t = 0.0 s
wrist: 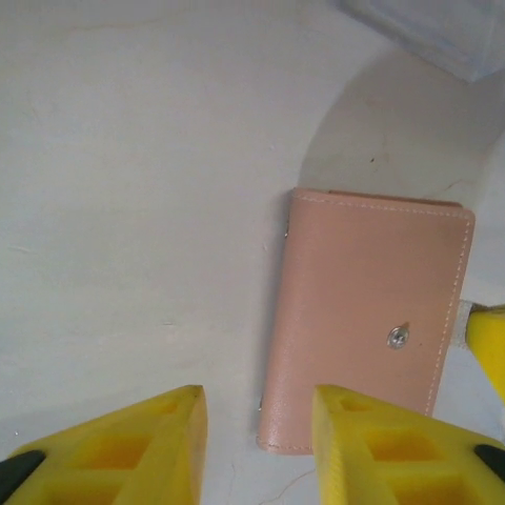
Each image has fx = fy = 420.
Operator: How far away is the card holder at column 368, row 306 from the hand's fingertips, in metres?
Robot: Roughly 0.078 metres.
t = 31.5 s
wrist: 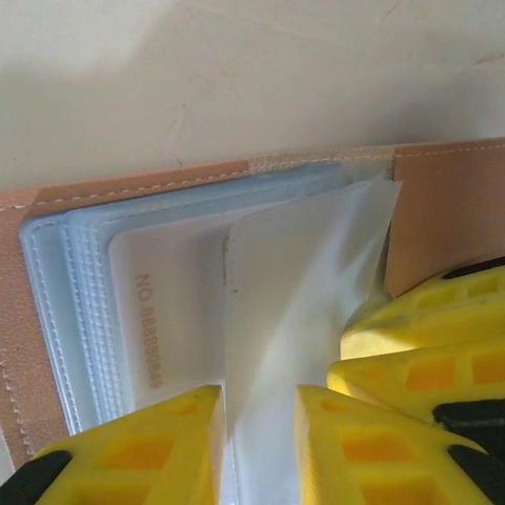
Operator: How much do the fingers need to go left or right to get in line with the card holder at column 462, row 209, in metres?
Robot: 0.062 metres right.
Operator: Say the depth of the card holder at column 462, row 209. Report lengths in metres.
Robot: Roughly 0.124 metres.
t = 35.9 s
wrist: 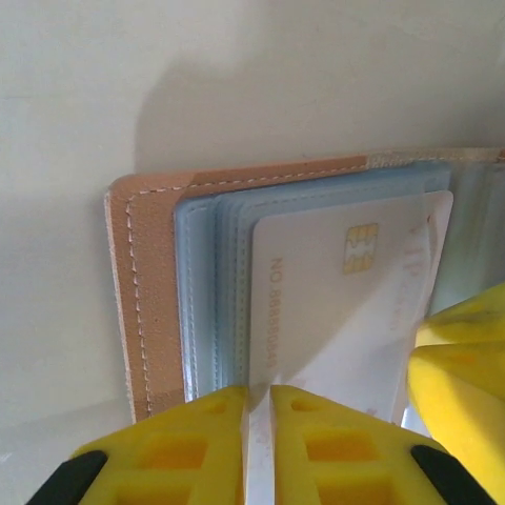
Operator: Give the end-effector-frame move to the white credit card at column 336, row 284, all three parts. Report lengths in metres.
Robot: 0.017 metres right, then 0.024 metres up, then 0.013 metres forward.
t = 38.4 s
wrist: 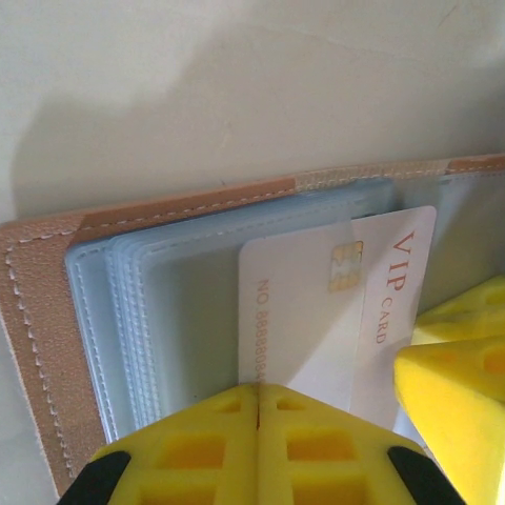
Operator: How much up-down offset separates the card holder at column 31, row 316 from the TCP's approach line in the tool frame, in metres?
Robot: 0.032 metres up.
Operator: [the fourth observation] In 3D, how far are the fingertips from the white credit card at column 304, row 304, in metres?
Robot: Roughly 0.025 metres.
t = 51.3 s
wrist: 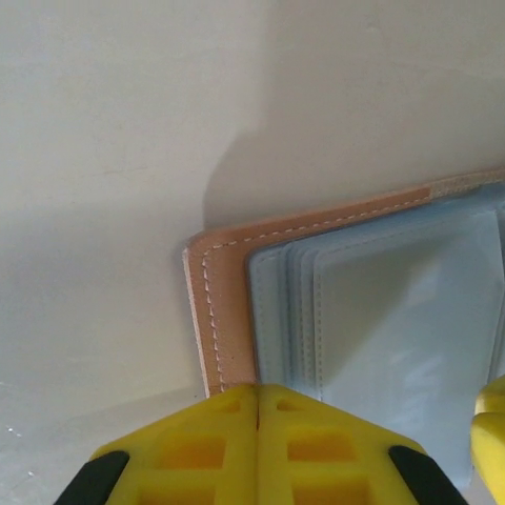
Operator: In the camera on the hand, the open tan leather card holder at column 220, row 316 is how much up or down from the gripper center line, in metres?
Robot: 0.021 metres up.
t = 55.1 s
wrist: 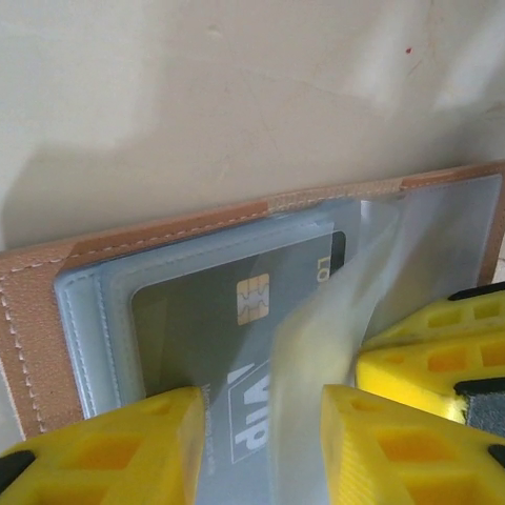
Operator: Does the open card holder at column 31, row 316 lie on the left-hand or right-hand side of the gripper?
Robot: Left.
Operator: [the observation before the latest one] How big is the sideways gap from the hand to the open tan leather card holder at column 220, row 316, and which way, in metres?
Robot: 0.008 metres left.
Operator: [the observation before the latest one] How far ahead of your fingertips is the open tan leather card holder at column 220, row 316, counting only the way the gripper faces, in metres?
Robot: Roughly 0.005 metres.
